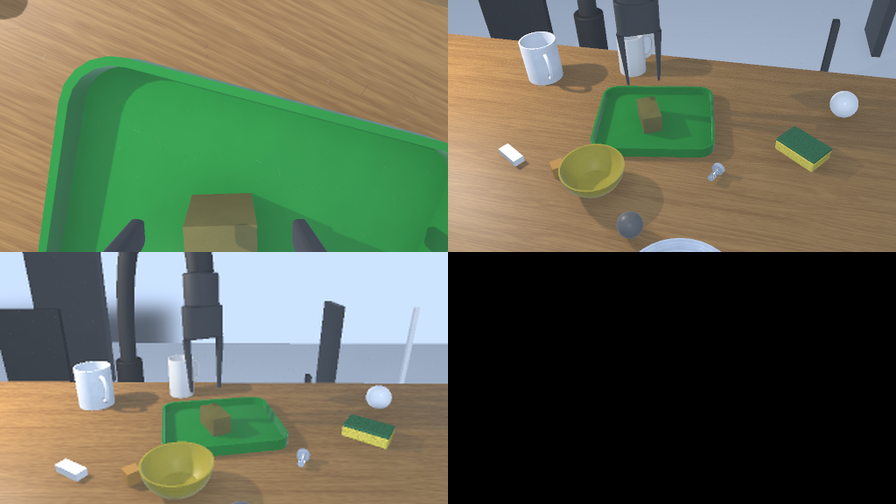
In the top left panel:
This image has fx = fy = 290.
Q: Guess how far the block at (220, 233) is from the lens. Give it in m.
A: 0.152 metres
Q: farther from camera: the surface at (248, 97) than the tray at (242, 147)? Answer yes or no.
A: No
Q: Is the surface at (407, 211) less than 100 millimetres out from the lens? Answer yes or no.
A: No
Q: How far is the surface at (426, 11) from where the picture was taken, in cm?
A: 16.8 centimetres
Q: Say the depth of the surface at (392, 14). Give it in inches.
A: 6.6 inches
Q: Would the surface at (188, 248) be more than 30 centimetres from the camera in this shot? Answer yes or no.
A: No
